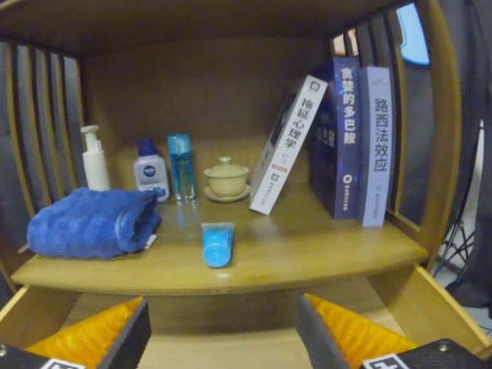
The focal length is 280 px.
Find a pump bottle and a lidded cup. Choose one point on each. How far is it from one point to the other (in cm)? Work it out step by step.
Pump bottle: pixel (94, 160), depth ≈ 47.5 cm
Lidded cup: pixel (228, 180), depth ≈ 49.0 cm
Gap across the image ≈ 24.8 cm
Depth gap = 49.0 - 47.5 = 1.5 cm
Total distance = sqrt(gap across the image^2 + depth gap^2) = sqrt(24.8^2 + 1.5^2) = 24.8 cm
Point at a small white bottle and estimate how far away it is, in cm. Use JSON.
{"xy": [151, 169], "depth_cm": 51.4}
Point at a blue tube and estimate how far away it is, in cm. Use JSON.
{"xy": [218, 244], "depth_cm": 30.2}
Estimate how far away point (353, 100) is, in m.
0.342
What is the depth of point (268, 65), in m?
0.523
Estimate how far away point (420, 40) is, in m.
0.543
